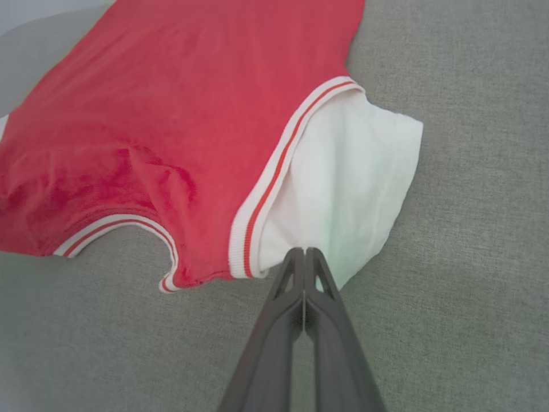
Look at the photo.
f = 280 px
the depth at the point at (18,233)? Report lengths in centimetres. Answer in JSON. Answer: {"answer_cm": 25.1}
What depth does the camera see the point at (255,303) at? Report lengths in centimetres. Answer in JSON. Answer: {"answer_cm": 19.0}
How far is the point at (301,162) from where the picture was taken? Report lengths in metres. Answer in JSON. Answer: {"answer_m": 0.146}
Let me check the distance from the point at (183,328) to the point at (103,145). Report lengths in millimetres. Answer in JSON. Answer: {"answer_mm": 163}
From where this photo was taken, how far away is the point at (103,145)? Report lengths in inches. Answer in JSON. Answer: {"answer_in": 9.6}
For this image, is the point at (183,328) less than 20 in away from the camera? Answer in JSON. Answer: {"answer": true}
